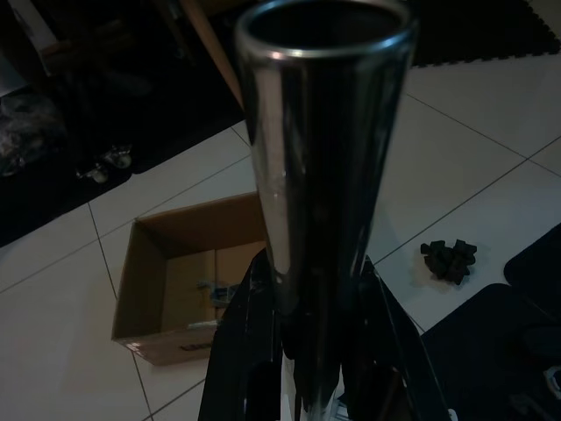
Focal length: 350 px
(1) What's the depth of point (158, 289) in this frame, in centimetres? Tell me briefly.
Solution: Point (158, 289) sits 80.5 centimetres from the camera.
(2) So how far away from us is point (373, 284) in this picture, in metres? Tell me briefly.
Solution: The camera is separated from point (373, 284) by 0.074 metres.
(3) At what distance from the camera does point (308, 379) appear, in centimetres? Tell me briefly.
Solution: The camera sees point (308, 379) at a depth of 8.2 centimetres.
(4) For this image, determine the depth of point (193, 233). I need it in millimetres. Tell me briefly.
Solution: Point (193, 233) sits 830 millimetres from the camera.
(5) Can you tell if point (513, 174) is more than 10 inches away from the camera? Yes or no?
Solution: Yes.
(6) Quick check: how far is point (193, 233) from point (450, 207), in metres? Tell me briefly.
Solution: The distance of point (193, 233) from point (450, 207) is about 0.617 metres.
